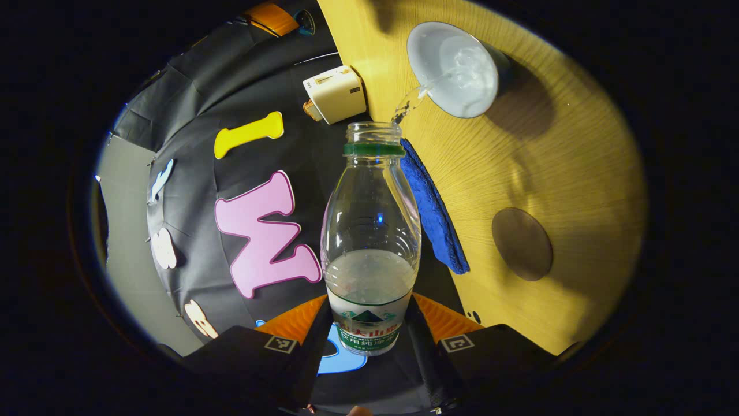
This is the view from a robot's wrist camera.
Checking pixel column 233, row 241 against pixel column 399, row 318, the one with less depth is pixel column 399, row 318.
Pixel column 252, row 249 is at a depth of 0.458 m.
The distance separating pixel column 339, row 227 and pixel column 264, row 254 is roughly 0.486 m.
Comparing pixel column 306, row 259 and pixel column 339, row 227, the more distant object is pixel column 306, row 259.
